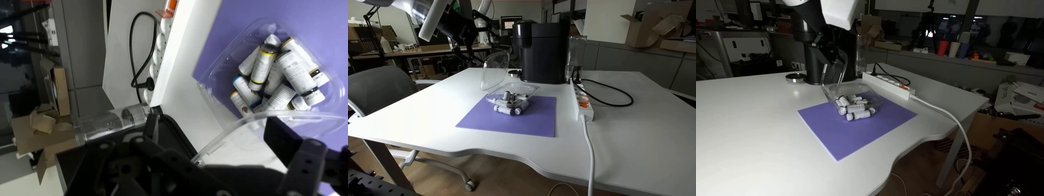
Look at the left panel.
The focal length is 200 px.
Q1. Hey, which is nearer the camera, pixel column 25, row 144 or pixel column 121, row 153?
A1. pixel column 121, row 153

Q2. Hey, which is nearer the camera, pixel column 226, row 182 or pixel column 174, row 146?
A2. pixel column 226, row 182

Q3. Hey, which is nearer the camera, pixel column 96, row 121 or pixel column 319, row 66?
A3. pixel column 319, row 66

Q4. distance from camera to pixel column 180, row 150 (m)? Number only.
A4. 0.541

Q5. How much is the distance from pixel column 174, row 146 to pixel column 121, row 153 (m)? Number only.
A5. 0.445

